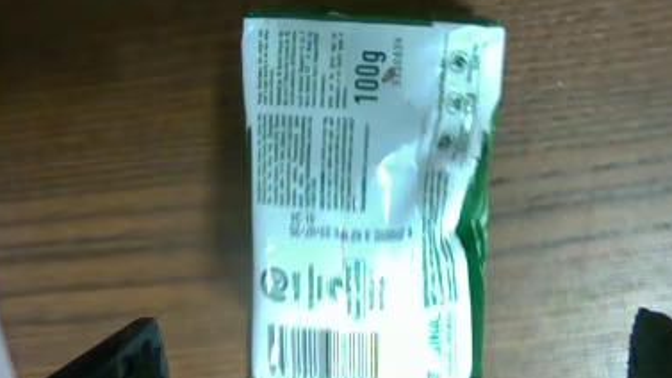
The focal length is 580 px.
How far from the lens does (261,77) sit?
0.121 m

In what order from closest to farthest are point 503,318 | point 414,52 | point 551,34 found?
point 414,52, point 551,34, point 503,318

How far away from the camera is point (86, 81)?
153 millimetres

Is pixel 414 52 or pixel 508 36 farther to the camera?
pixel 508 36

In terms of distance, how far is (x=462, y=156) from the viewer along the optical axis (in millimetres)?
123

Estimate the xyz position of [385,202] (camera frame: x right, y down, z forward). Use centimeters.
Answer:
(1.1, 0.3, 12.3)

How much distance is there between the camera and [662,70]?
0.140 meters

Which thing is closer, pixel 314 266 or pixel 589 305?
pixel 314 266

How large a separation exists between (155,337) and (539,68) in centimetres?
10.8

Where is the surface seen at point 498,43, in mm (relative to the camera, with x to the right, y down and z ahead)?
(34, -31, 118)

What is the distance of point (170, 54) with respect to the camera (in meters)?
0.149

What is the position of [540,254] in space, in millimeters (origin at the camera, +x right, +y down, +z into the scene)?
(56, 18, 156)

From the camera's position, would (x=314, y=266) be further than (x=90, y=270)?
No

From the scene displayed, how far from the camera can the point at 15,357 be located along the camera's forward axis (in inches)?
6.96

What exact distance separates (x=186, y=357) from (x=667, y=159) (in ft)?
0.471

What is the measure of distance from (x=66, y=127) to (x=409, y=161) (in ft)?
0.310

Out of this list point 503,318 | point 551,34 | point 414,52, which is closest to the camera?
point 414,52

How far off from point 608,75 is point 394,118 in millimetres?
64

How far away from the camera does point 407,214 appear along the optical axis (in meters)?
0.125

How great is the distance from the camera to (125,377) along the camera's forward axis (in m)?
0.086

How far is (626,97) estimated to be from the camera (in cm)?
14.3

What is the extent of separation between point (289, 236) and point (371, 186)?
2.1 cm

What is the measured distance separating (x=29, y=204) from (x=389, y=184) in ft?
0.340
